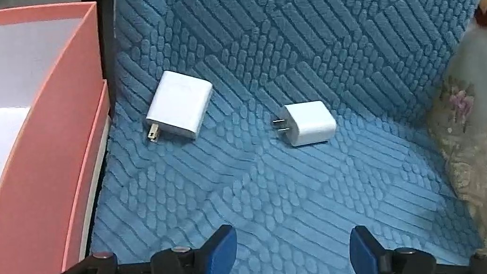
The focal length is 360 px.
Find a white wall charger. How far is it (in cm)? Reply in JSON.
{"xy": [180, 100], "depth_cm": 31.4}
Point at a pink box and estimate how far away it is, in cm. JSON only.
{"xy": [12, 94], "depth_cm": 28.2}
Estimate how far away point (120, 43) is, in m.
0.284
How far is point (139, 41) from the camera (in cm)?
28.6
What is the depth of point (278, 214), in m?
0.296
